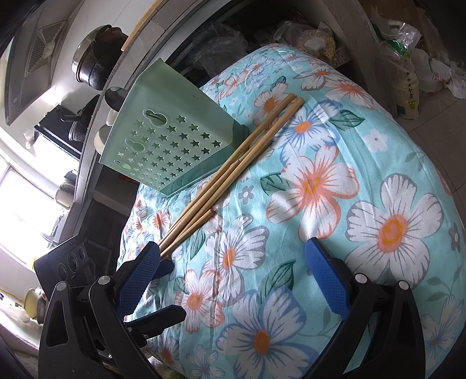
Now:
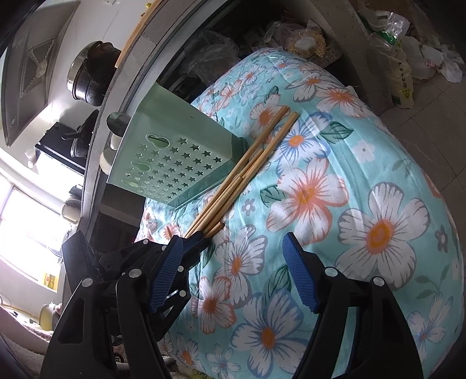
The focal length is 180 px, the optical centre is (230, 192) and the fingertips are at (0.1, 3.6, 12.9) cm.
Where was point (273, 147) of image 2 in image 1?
[276, 131]
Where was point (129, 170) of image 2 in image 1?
[123, 149]
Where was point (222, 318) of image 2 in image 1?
[208, 316]
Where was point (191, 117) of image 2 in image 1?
[193, 95]
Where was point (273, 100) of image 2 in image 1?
[280, 88]
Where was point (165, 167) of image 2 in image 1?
[160, 148]
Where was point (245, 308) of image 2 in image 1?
[236, 306]
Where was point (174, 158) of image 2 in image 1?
[170, 138]
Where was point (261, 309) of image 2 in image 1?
[256, 309]
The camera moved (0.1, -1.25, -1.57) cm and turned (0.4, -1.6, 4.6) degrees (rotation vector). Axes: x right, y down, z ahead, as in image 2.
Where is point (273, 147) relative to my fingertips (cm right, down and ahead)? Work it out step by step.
Same point in image 1: (276, 131)
Lens distortion: small
Corrected for the turn = (276, 131) rotated by (-0.4, 1.6, -4.6) degrees = (276, 128)
Parallax in y = 128 - 147 = -19 px
Pixels from centre = 128 - 192 = -64 px
Depth = (focal length × move down - pixels from centre × move ahead) / parallax = (180 × (-1.25) - (-64) × (-1.57)) / (-19) = (-225 - 100.48) / (-19) = -325.48 / (-19) = 17.1 cm
Right of the camera ≈ 4.2 cm
Down from the camera ≈ -4.5 cm
Offset = (right, down, depth) - fingertips = (4.2, -4.5, 17.1) - (0.1, 3.6, 12.9) = (4.1, -8.1, 4.2) cm
Would the fingertips close on that exact spot? no
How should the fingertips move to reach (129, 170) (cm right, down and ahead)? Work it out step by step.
Same point in image 1: (123, 149)
Lens distortion: too large to triangulate
Estimated depth ≈ 22.2 cm
Right of the camera ≈ -14.3 cm
Down from the camera ≈ -3.1 cm
Offset = (right, down, depth) - fingertips = (-14.3, -3.1, 22.2) - (0.1, 3.6, 12.9) = (-14.4, -6.7, 9.3) cm
Would the fingertips close on that exact spot? no
